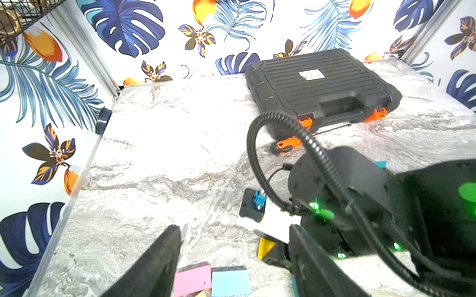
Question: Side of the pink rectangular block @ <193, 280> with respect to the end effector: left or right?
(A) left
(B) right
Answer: (A)

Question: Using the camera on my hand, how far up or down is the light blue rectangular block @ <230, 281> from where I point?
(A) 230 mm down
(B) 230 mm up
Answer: (A)

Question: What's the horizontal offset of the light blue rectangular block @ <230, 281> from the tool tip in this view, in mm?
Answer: 7 mm to the left.

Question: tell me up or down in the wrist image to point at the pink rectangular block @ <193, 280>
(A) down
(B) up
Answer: (A)

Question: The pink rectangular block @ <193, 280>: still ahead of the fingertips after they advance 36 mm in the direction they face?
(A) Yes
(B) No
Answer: (A)

